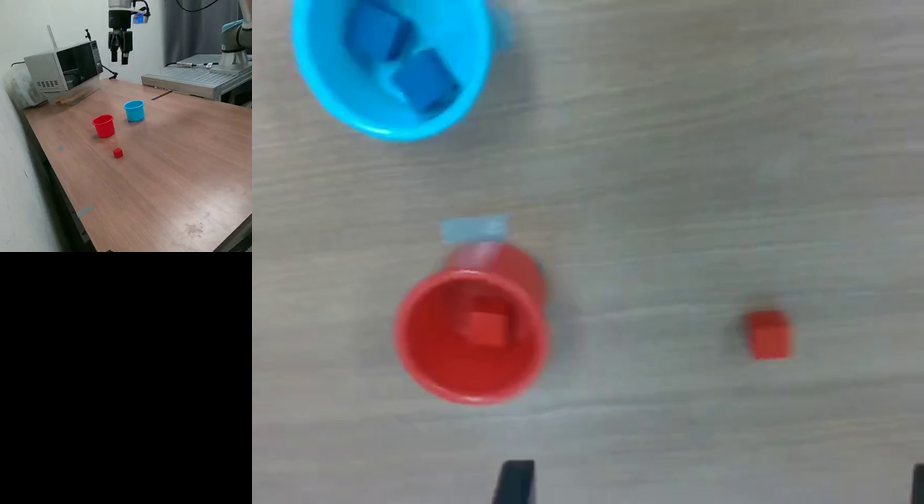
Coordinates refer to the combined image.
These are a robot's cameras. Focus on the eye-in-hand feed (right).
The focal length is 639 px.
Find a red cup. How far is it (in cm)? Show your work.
Location: (484, 327)
Edges: (466, 245), (476, 403)
Span in the image = √((476 − 466)² + (403 − 245)²) = 158 px
Physical span ≈ 10.5 cm
Depth = focal length × physical span ÷ span in the image = 639 × 10.5 ÷ 158 = 42.5 cm
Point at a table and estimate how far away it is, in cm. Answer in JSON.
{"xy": [672, 210], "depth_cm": 43.4}
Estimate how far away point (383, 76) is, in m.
0.40
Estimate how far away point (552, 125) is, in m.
0.41
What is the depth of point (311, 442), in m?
0.52
